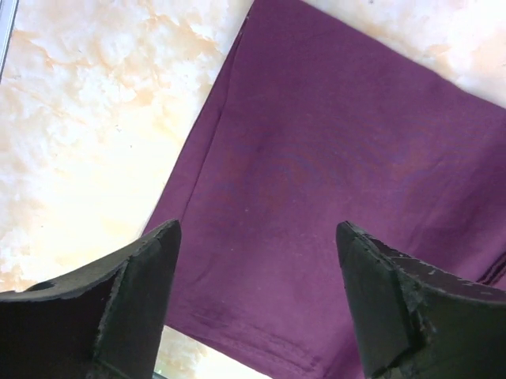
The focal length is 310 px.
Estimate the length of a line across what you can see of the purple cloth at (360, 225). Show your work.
Actual size ≈ 25.5 cm
Opposite edges: (187, 140), (457, 274)
Size in the image = √((457 - 187)² + (274 - 140)²) = 301 px
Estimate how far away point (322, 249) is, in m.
0.270
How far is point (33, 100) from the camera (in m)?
0.257
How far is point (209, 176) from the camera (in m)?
0.257
